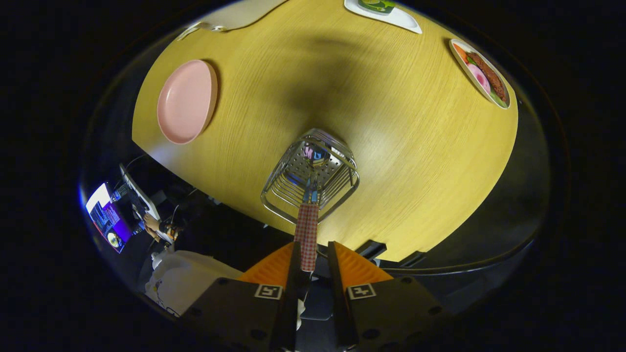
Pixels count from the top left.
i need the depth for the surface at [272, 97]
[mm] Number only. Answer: 195
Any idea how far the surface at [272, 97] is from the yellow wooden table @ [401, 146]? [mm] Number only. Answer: 205
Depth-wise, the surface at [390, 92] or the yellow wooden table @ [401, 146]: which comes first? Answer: surface at [390, 92]
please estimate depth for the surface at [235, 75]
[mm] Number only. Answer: 176
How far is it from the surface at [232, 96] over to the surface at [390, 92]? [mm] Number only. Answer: 241
